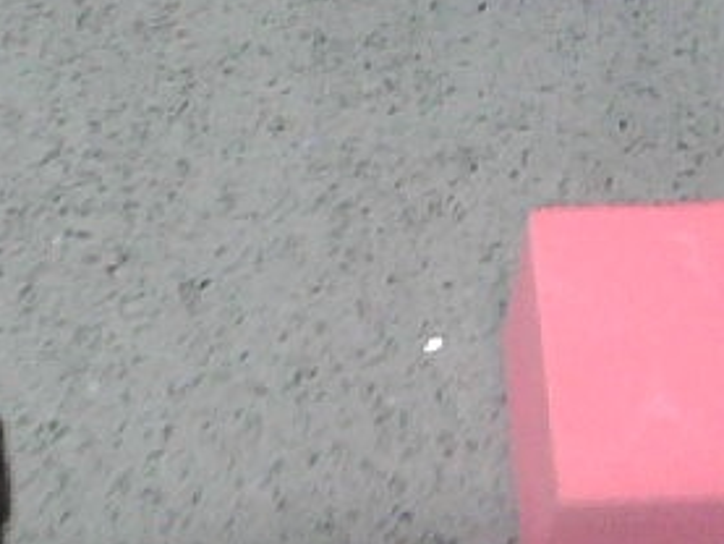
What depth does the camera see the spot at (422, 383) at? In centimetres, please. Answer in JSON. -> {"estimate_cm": 29.8}
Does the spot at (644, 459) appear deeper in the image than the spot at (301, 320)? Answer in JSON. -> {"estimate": false}
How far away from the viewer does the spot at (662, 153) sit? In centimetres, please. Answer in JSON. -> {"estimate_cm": 32.7}
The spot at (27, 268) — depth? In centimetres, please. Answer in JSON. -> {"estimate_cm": 31.5}
